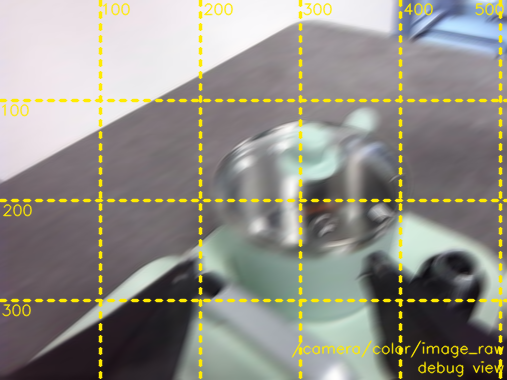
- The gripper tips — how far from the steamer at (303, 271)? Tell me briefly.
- Looks like 0.165 metres.
